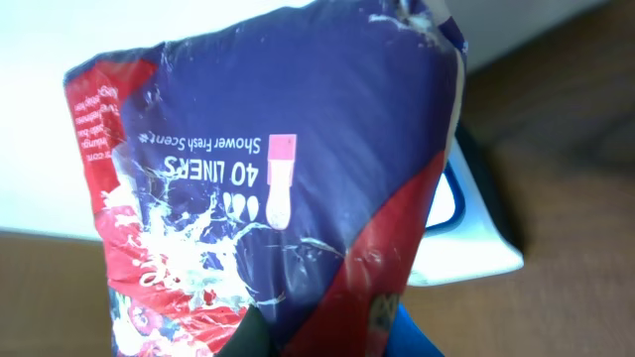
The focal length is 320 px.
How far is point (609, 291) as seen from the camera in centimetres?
17.8

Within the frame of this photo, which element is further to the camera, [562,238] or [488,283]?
[488,283]

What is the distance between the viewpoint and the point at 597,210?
19.1 cm

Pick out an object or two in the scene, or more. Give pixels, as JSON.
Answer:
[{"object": "pack", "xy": [278, 178]}]

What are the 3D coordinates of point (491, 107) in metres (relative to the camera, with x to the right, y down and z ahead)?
(0.141, -0.055, 0.254)

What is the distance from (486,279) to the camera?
22.4cm

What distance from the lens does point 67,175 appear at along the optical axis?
1.333ft

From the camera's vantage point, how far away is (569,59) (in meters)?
0.223

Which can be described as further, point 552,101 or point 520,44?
point 520,44

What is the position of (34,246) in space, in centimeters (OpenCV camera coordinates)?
(-56.3, 13.9, 64.0)

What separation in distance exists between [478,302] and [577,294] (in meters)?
0.057

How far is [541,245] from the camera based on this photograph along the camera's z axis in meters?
0.207

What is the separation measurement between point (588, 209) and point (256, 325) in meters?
0.221

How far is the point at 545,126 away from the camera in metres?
0.223

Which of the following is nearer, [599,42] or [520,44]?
[599,42]

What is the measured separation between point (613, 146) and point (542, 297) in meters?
0.102

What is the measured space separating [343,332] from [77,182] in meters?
0.491

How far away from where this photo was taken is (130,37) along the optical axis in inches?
8.68
